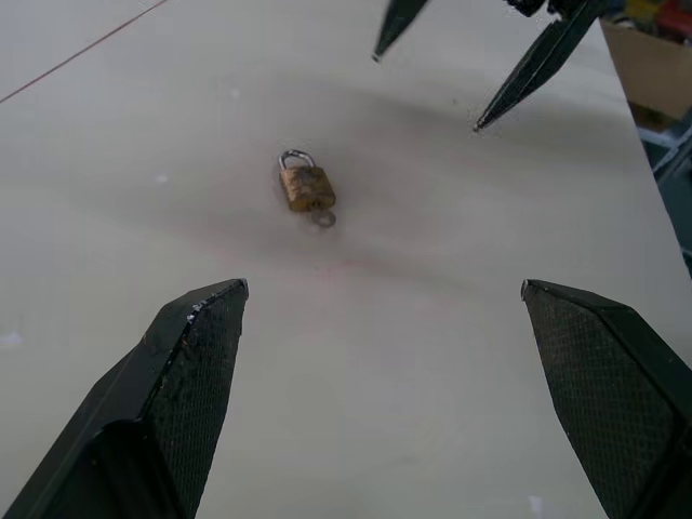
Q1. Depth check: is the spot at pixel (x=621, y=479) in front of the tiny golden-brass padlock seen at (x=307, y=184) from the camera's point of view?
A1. yes

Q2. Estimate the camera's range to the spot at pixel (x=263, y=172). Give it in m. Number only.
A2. 0.217

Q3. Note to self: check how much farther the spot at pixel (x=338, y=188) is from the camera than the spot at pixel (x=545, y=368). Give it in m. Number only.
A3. 0.129

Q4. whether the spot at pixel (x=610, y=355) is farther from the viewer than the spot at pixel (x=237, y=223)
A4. no

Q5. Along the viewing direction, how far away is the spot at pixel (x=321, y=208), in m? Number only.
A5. 0.210

